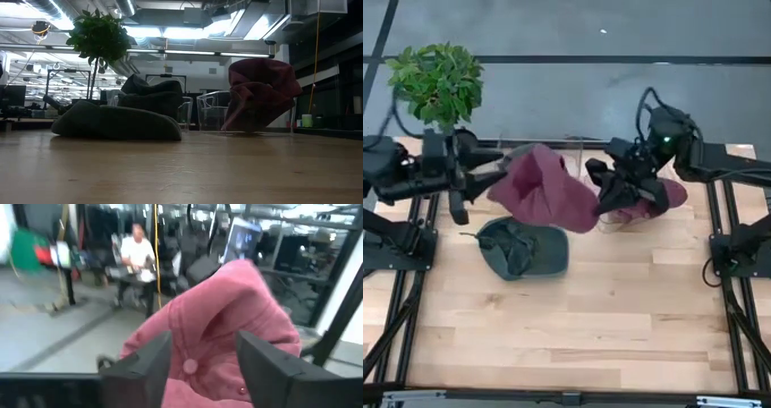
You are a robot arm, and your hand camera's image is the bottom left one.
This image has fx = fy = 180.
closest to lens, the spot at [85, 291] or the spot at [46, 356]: the spot at [46, 356]
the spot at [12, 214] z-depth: 346 cm
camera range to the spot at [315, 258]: 310 cm
